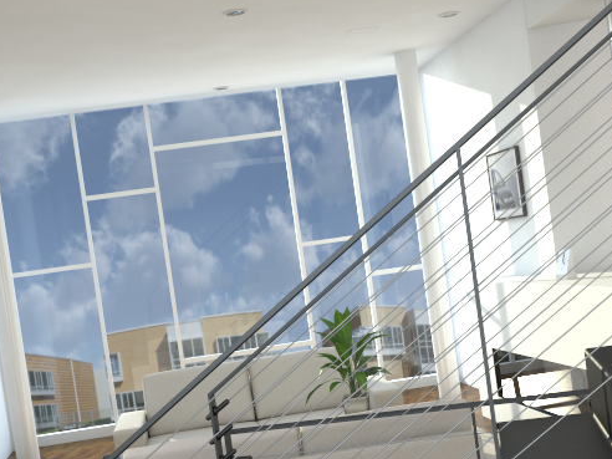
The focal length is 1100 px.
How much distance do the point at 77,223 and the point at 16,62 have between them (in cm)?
229

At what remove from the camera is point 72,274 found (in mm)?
8178

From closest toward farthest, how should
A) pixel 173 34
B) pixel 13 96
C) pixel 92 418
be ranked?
pixel 173 34 → pixel 13 96 → pixel 92 418

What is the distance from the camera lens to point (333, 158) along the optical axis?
847 cm

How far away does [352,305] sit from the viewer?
8456 millimetres

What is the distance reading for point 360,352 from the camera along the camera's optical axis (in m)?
5.29

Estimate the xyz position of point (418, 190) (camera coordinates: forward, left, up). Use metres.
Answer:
(7.48, -0.76, 0.26)

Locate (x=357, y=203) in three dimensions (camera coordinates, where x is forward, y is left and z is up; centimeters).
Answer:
(847, -39, 20)

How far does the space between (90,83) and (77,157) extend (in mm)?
1237

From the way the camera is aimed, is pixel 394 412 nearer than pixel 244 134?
Yes

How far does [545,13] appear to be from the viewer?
5.83 metres

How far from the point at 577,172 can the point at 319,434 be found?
111 inches

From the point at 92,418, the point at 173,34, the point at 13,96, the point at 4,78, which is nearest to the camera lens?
the point at 173,34

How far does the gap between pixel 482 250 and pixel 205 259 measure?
2125 mm

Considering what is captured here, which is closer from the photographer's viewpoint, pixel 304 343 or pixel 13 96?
pixel 13 96

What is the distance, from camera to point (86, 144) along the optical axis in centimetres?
822

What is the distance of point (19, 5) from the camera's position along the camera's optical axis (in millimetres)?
4866

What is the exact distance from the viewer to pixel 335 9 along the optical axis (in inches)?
232

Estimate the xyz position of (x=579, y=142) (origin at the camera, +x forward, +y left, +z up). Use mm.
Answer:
(6095, -1493, 473)

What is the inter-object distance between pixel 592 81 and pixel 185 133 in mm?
3330

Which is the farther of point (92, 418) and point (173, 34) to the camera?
point (92, 418)

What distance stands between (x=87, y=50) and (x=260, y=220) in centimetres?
267

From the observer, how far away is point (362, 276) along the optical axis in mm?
8473
